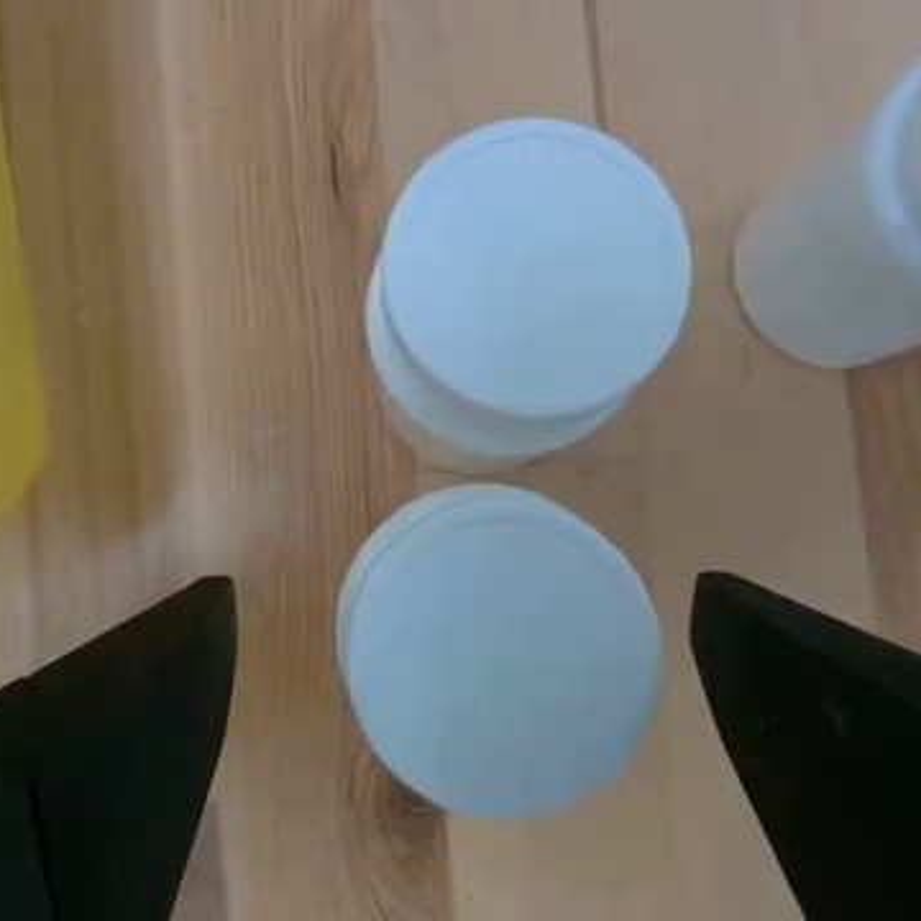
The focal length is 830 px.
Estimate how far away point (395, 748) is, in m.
0.092
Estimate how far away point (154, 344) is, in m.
0.166
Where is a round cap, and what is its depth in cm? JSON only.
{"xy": [535, 259], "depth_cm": 9.4}
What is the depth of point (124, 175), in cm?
16.9
